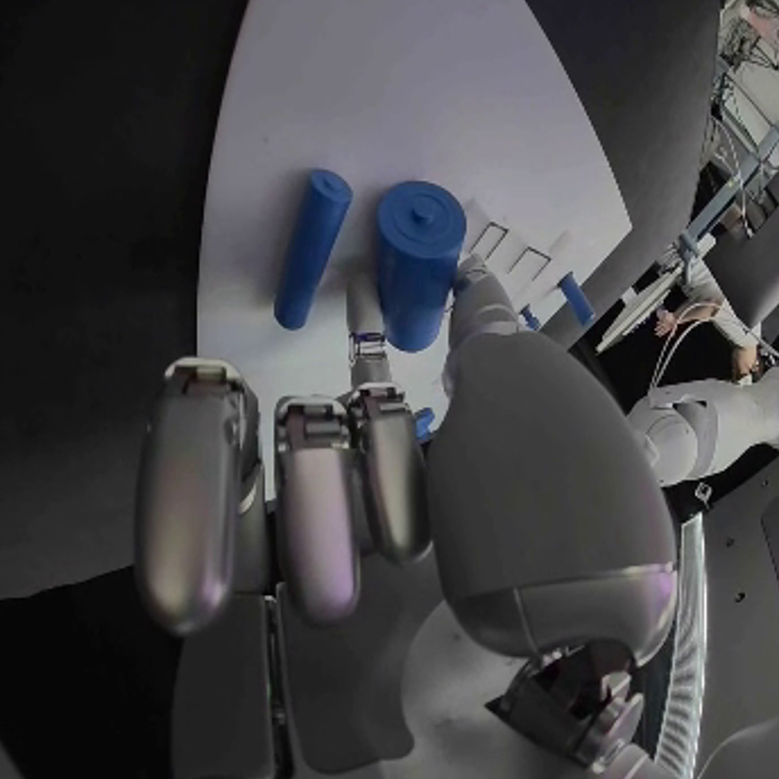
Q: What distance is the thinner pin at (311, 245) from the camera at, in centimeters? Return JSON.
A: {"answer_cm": 9.0}
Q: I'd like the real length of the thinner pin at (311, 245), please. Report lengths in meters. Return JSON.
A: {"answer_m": 0.051}
